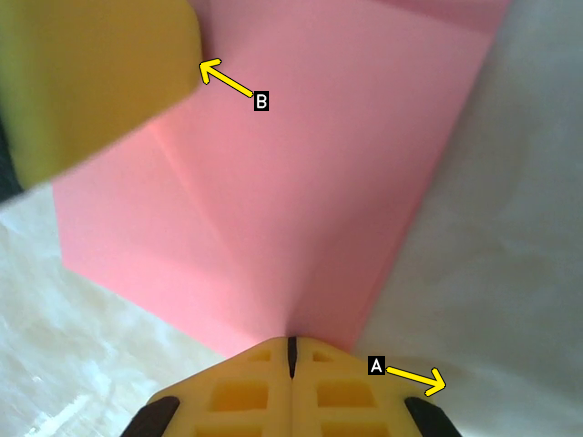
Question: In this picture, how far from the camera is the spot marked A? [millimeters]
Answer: 80 mm.

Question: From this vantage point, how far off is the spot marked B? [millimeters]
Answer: 70 mm.

